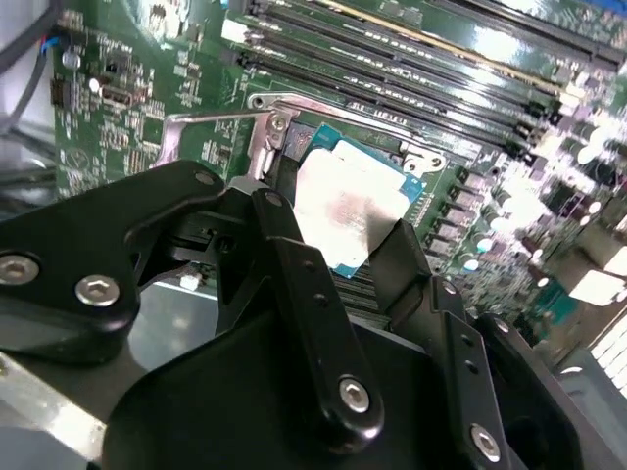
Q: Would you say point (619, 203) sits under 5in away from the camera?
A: Nope.
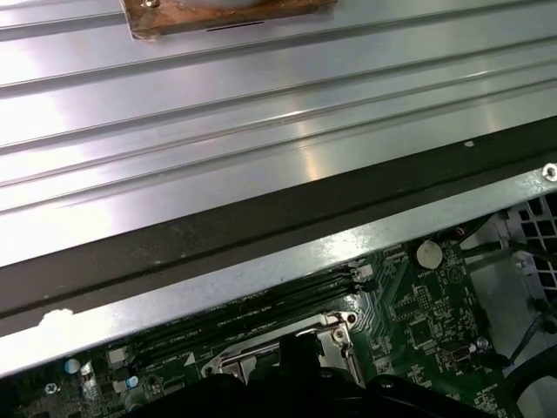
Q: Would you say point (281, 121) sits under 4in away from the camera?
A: Nope.
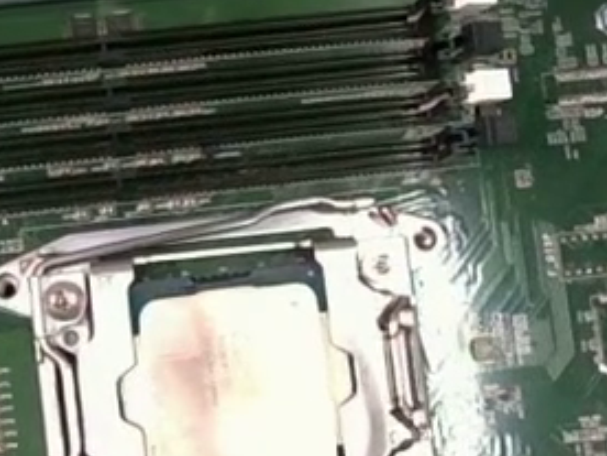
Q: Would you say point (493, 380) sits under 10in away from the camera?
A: Yep.
